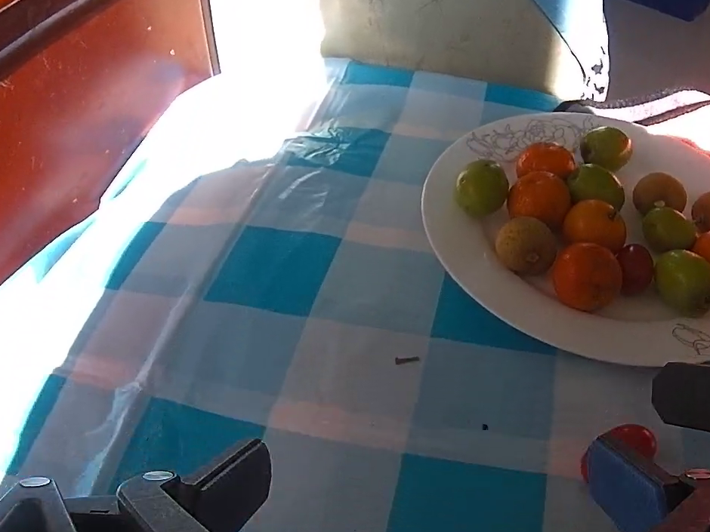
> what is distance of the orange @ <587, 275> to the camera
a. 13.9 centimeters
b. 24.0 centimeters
b
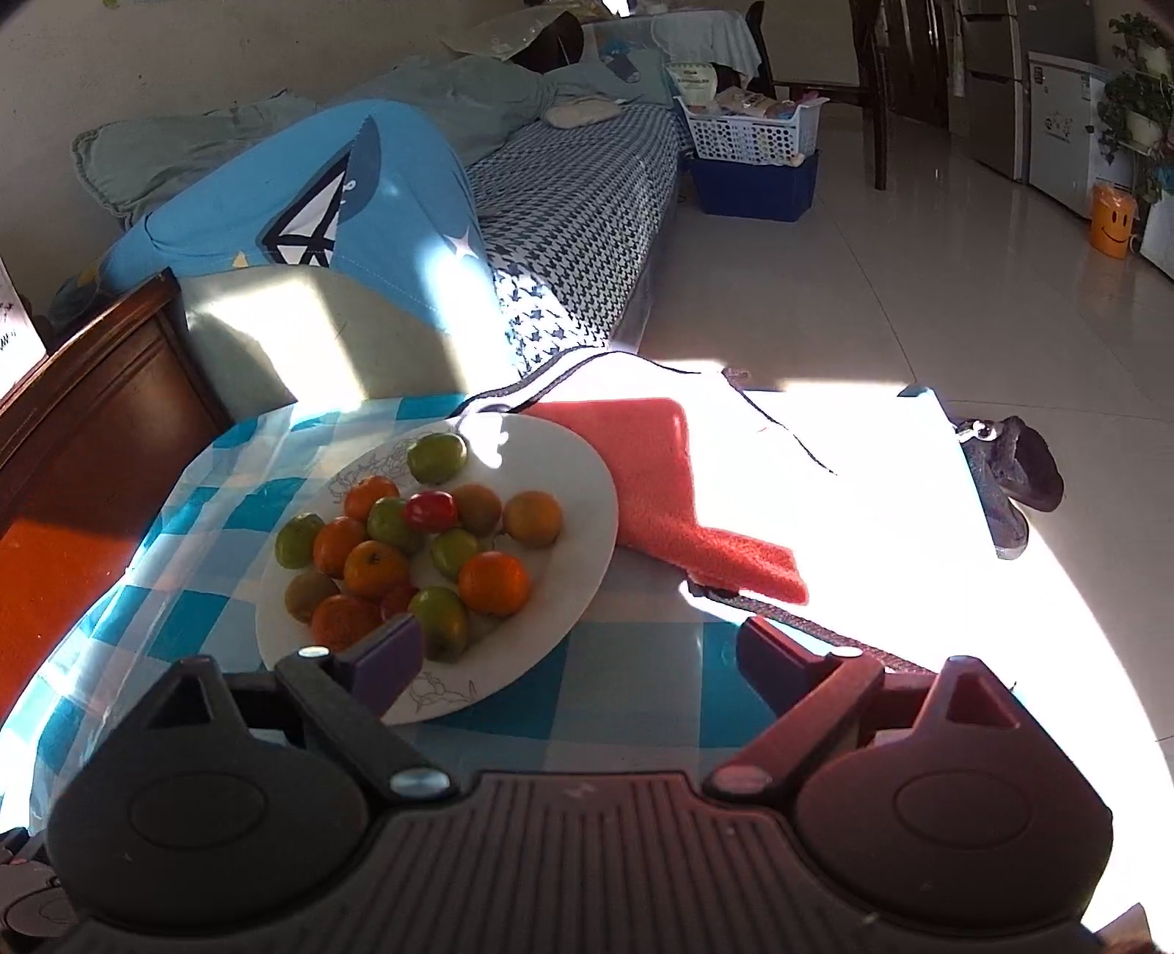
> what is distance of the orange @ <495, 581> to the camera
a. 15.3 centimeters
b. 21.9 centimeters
b
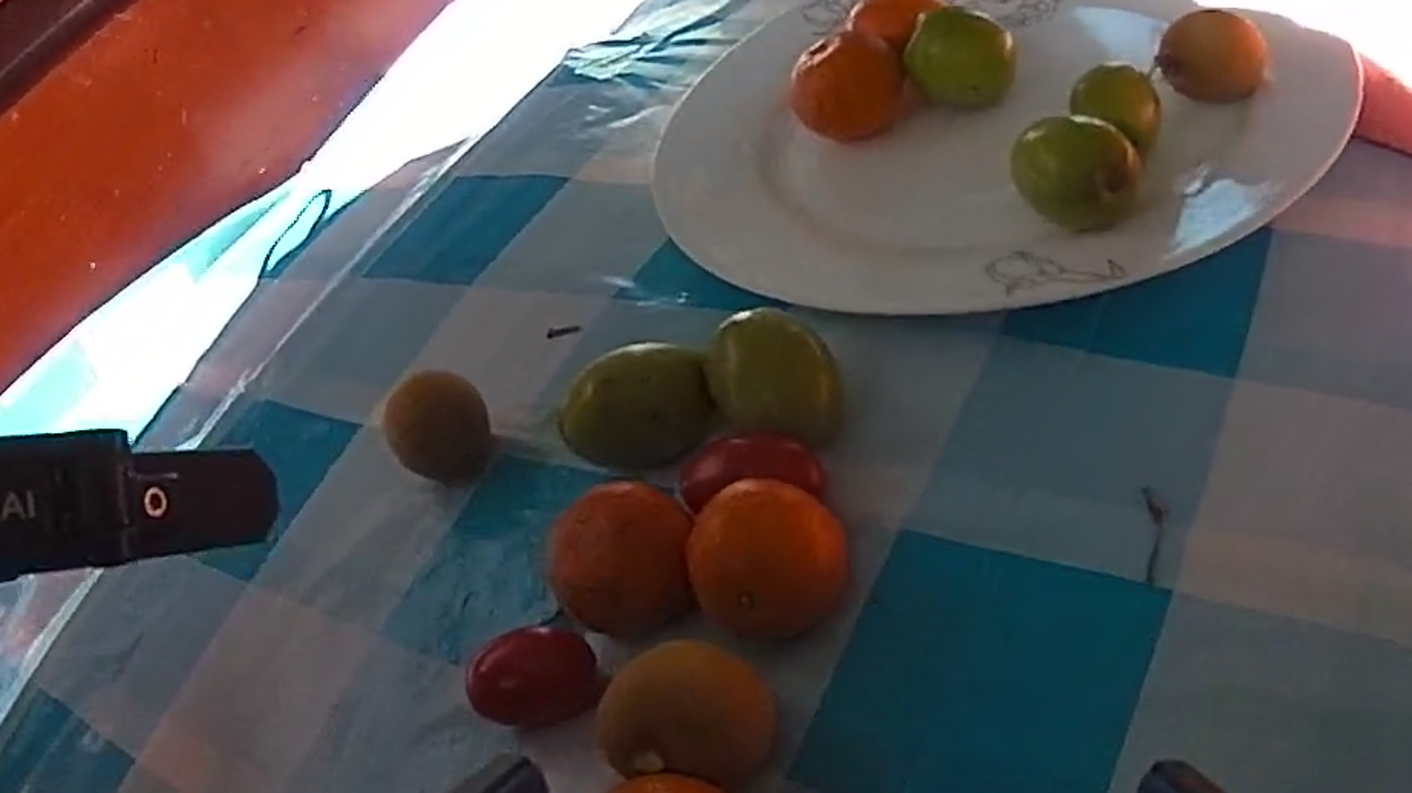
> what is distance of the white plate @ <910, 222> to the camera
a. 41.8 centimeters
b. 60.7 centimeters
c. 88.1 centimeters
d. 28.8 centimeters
d
